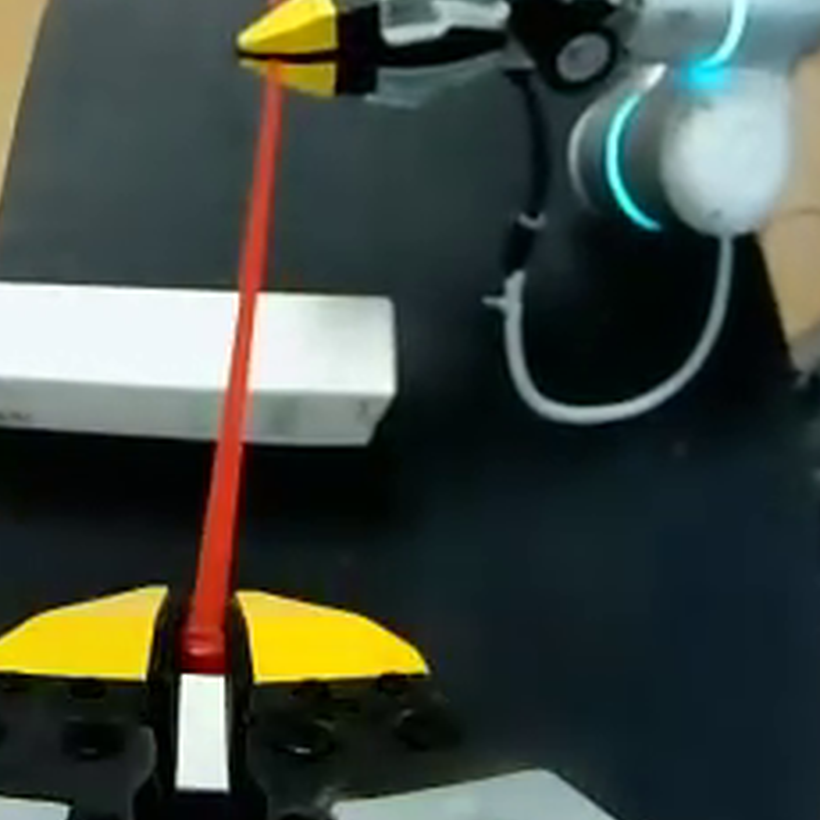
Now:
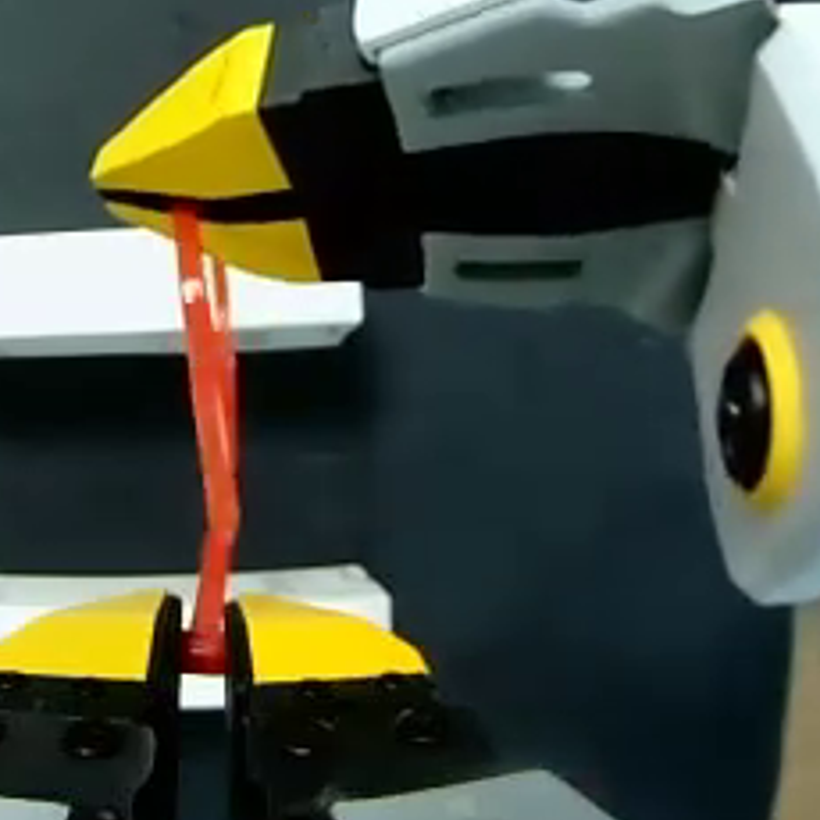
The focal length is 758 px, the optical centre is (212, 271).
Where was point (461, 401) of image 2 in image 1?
[489, 510]
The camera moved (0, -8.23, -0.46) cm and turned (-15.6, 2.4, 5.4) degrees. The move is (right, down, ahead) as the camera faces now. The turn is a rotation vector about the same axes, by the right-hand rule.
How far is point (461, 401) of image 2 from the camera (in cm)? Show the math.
Same point in image 1: (489, 510)
Lens distortion: too large to triangulate
Estimated depth ≈ 52.1 cm
